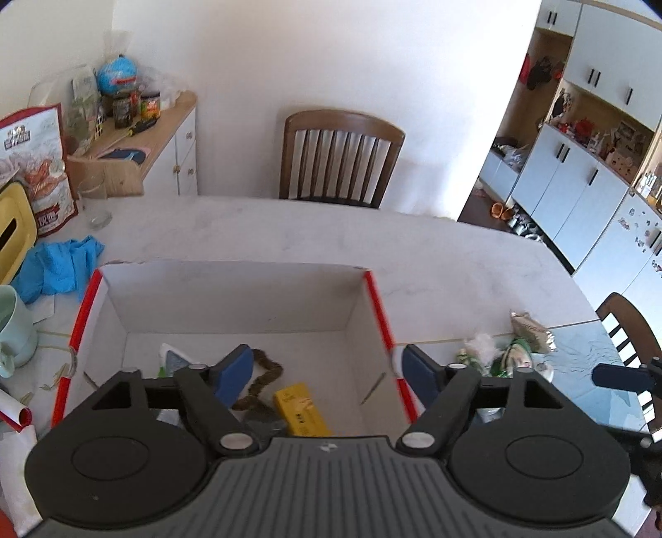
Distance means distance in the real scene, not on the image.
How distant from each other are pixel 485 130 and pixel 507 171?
1.626 meters

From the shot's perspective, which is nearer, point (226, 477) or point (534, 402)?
point (226, 477)

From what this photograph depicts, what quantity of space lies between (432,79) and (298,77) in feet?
1.684

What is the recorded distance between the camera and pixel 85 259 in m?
0.341

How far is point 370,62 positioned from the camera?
2.988 feet

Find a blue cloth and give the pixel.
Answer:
[58,265]

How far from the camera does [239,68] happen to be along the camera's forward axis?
33.61 inches

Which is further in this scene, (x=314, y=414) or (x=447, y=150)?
(x=447, y=150)

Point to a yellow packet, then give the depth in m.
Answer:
(300, 408), 0.268 m

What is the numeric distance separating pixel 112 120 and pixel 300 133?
65.4 cm

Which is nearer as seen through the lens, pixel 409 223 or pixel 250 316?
pixel 250 316

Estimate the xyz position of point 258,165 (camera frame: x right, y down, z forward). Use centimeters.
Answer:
(-27.2, -43.2, 114.3)

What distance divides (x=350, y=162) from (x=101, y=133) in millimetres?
888

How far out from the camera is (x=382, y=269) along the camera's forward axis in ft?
1.566

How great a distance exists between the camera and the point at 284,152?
39.74 inches

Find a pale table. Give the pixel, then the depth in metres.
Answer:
(414, 248), 0.532 metres

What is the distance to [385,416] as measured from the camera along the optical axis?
0.833 ft

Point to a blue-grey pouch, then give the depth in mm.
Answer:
(172, 360), 243 mm

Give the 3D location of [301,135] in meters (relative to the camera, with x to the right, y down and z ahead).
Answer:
(-0.095, -0.495, 1.020)

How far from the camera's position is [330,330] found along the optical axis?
1.223 ft

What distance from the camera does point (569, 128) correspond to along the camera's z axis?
5.902 ft

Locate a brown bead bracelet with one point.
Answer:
(265, 379)

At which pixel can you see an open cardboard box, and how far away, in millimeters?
(232, 298), 306 millimeters
